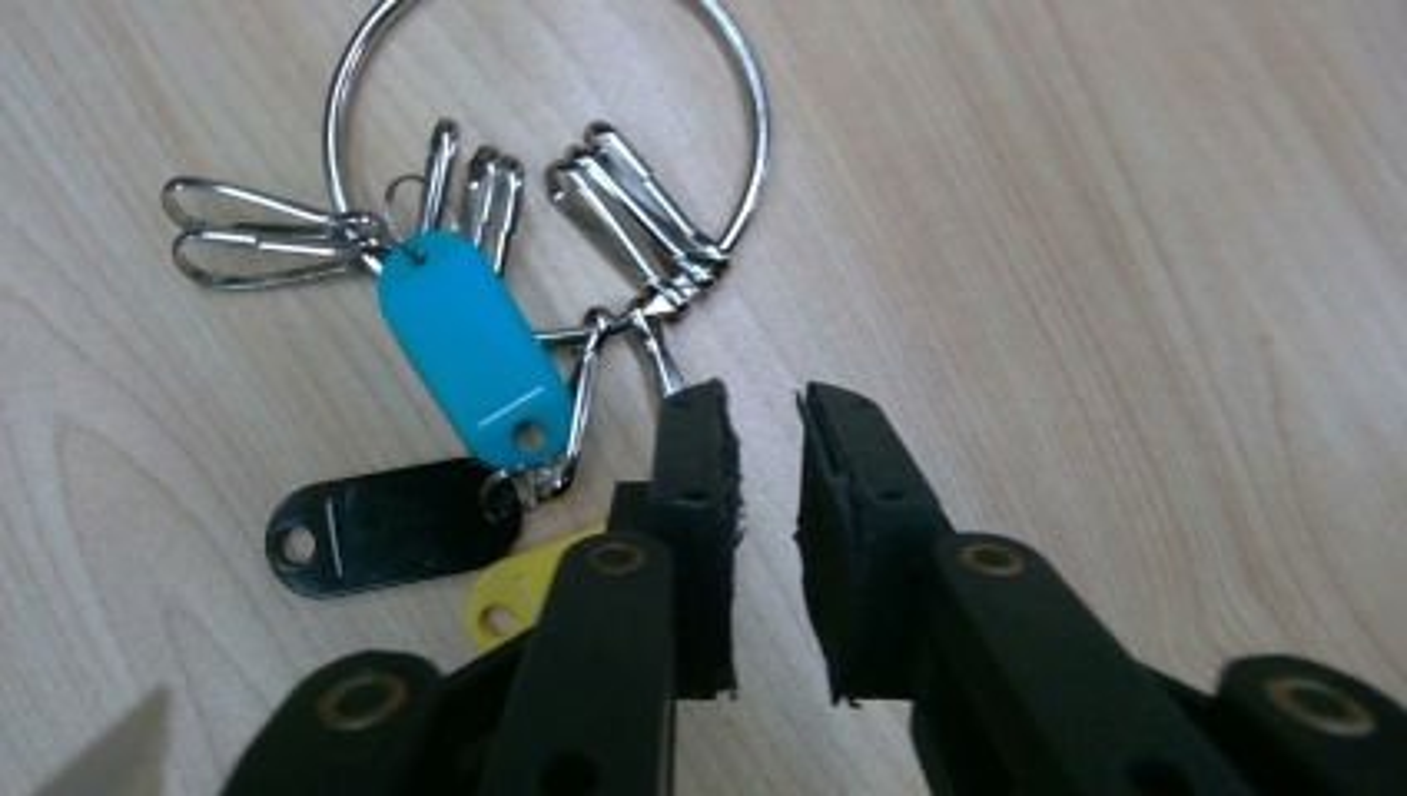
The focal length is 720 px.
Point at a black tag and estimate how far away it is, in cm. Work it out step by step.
Location: (389, 529)
Opposite edges: (265, 551), (520, 504)
Span in the image = sqrt((520 - 265)**2 + (551 - 504)**2) = 259 px
Actual span ~ 4.7 cm
Distance = focal length * actual span / span in the image = 720 * 4.7 / 259 = 13.1 cm
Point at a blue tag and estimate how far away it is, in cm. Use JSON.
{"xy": [472, 356], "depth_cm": 13.2}
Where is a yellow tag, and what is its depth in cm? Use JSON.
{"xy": [522, 585], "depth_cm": 13.3}
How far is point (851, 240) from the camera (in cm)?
15.4
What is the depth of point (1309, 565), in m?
0.163
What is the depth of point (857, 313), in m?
0.153
